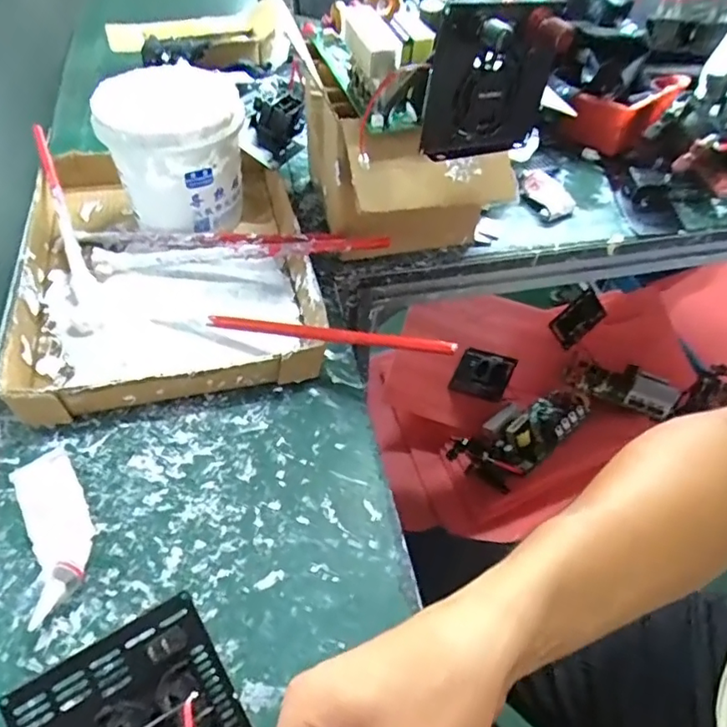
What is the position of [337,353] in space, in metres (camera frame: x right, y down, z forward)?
(-0.022, -0.008, 0.475)

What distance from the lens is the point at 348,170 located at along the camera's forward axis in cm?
45.3

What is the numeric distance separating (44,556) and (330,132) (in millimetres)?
381

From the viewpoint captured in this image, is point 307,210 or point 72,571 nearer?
point 72,571

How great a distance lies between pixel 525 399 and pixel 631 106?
533 millimetres

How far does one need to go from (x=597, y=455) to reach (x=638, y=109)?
494mm

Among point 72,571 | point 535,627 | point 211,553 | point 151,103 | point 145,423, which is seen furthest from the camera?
point 151,103

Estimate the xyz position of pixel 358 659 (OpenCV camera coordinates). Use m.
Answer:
(-0.002, 0.121, 0.228)

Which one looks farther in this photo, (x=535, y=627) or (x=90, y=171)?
(x=90, y=171)

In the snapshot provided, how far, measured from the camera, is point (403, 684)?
8.35 inches

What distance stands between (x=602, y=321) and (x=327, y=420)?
75.0 centimetres

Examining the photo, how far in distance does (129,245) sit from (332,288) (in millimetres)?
201

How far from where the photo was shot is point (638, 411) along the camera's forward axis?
923mm

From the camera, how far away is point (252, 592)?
0.348m

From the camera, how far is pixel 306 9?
98.5cm

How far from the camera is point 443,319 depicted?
103.7 cm

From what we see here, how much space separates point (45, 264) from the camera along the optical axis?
0.519m

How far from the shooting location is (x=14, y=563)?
1.156 feet

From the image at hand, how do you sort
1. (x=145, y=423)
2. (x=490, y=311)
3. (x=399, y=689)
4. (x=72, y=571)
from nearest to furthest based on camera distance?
(x=399, y=689)
(x=72, y=571)
(x=145, y=423)
(x=490, y=311)

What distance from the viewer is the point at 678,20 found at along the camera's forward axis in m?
0.653

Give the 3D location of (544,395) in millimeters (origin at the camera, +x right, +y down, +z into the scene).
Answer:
(327, 58, 1013)

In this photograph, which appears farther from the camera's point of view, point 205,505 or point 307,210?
point 307,210

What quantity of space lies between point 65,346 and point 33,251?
0.353ft
